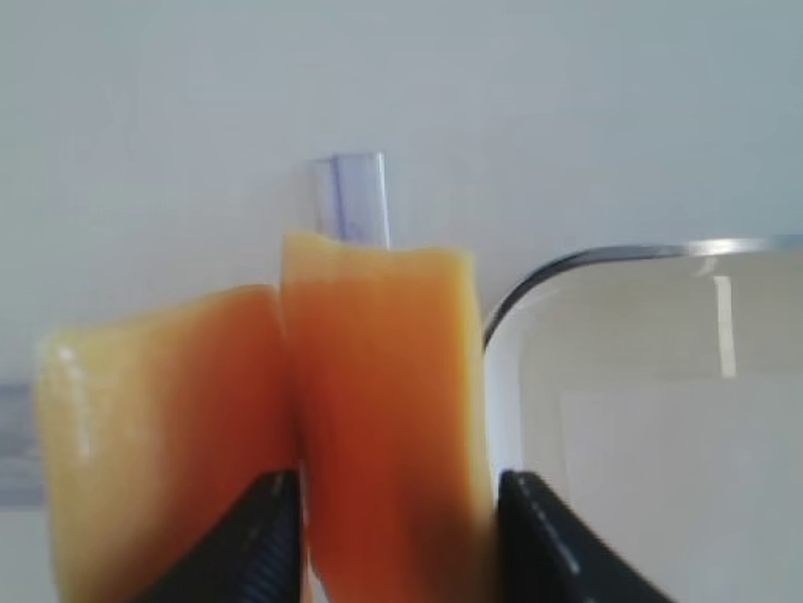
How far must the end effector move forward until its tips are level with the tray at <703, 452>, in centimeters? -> About 5.5 centimeters
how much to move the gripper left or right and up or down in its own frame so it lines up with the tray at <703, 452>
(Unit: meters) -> Right: 0.073 meters and down: 0.024 meters
